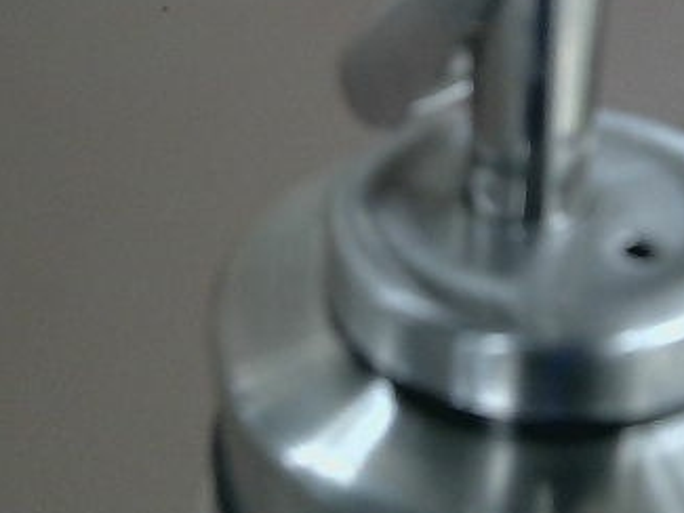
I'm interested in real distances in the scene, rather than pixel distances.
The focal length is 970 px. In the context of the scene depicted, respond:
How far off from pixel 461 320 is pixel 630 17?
0.884ft

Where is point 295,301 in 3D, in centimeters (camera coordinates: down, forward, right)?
(0.7, 14.7, -0.7)

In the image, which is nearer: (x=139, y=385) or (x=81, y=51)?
(x=139, y=385)

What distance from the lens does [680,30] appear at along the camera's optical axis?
13.85 inches

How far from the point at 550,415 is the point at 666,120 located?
0.242 meters

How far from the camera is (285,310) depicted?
14.7 cm

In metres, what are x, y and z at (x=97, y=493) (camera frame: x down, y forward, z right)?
(0.066, 0.287, -0.069)

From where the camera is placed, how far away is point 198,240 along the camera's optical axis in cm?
32.0

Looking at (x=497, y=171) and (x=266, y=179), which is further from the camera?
(x=266, y=179)

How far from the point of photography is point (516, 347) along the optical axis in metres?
0.118

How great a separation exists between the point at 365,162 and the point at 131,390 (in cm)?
17.3

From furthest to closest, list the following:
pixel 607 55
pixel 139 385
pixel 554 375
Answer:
pixel 607 55, pixel 139 385, pixel 554 375

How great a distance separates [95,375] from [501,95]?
0.210 m

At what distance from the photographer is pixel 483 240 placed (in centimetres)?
13.1

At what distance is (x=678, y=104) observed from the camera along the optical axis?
13.28 inches

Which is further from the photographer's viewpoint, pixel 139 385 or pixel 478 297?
pixel 139 385

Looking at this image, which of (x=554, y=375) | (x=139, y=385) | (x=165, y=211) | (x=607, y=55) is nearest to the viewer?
(x=554, y=375)

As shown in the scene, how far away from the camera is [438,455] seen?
12.2 centimetres

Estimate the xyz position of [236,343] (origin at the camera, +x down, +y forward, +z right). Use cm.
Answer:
(1.3, 14.6, -1.5)

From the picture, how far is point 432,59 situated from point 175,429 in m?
0.194

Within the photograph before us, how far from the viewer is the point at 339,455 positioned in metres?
0.126

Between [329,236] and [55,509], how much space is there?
0.179m

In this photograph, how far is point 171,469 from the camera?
289mm
